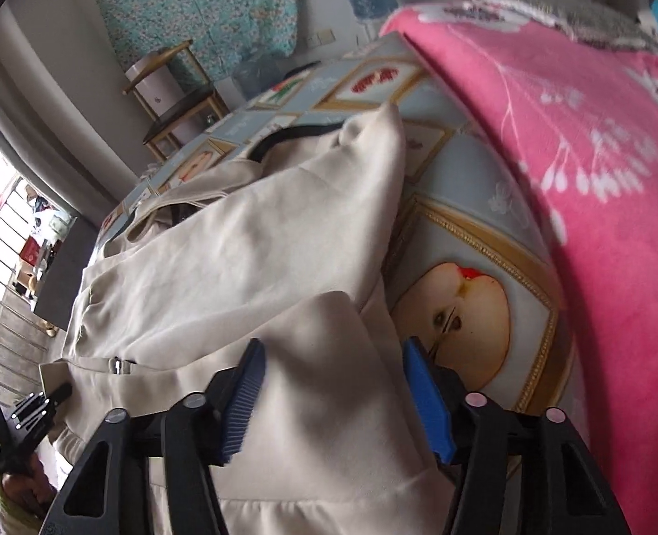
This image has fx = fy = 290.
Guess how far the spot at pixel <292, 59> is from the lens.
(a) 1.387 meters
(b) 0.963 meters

a

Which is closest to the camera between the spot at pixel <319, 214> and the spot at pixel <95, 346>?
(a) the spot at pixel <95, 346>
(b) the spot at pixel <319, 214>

b

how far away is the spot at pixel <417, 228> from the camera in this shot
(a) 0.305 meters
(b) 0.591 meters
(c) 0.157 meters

c

